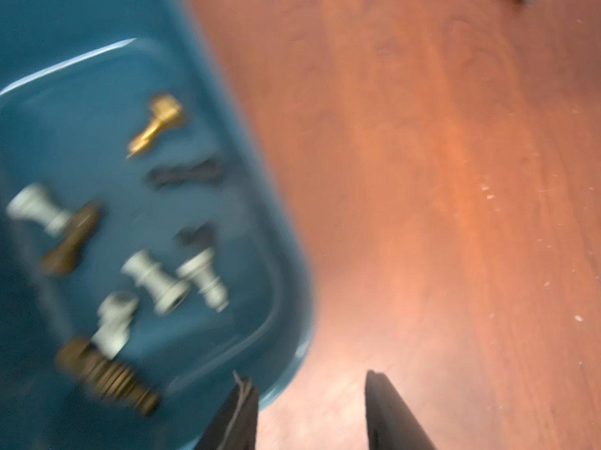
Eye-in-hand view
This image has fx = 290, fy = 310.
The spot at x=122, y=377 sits 18.4 cm from the camera.
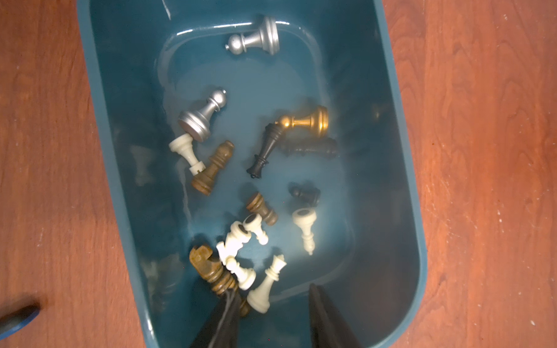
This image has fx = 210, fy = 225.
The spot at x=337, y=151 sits 18.3 cm from the camera.
